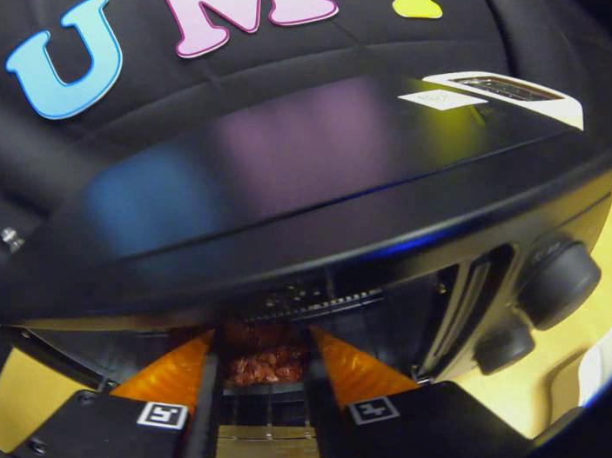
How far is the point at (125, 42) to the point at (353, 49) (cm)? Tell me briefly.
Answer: Measured in 3D, the distance from the point at (125, 42) to the point at (353, 49) is 47.5 centimeters.
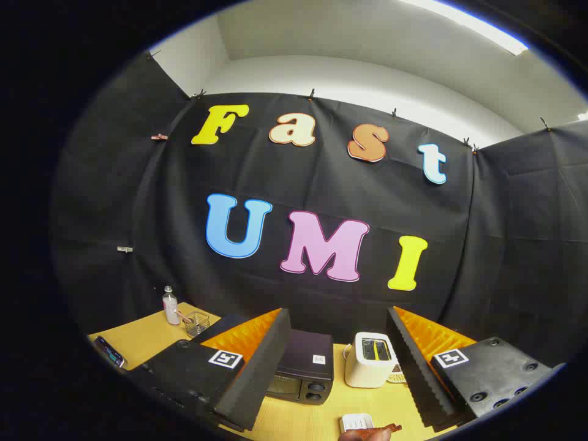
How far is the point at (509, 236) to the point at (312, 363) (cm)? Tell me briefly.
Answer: Measured in 3D, the distance from the point at (509, 236) to the point at (312, 363) is 112.8 centimeters.
